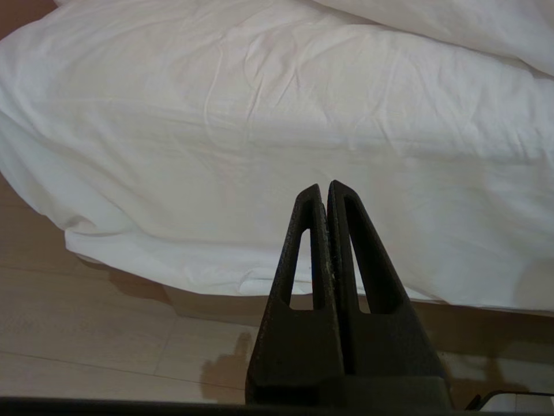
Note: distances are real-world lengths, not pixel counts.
point-to-point distance pixel column 482, row 86–pixel column 521, row 336 ... 618 mm
pixel column 521, row 368 camera depth ... 714 mm
far object pixel column 521, row 336 vs pixel column 501, row 251 ... pixel column 521, row 336
proximity winner pixel column 239, row 219 vs pixel column 438, row 48 ... pixel column 438, row 48
